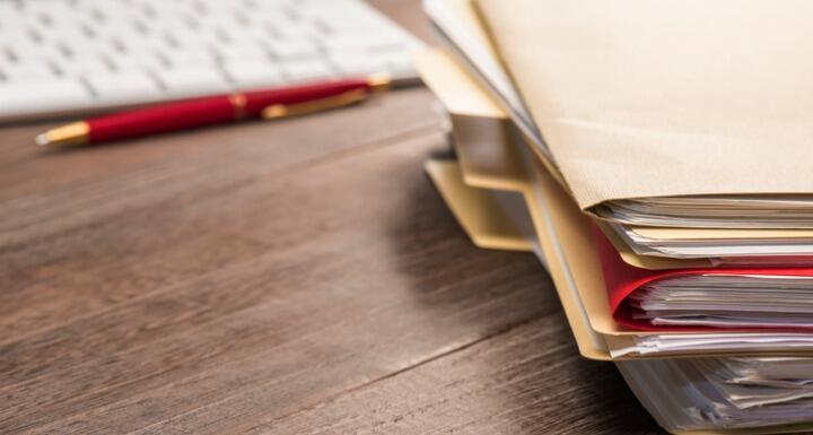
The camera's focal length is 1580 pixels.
Is the point at [634, 130] nearer to the camera than the pen clip, or the other way round? -> the point at [634, 130]
Can you tell how far the gold pen tip seen at [64, 135] is from the camera (cm)? Roughly is fine. -> 56 cm
Estimate the camera's range to the yellow folder edge seen at [475, 209]. [cm] Roughly is fine. -> 52 cm
What's the z-distance of the red pen seen at [216, 110] from the camera (cm)? Roughly is fine. -> 58 cm
Give the depth of the point at [181, 94] relative to the camera. [cm] Roughly is fine. -> 58 cm
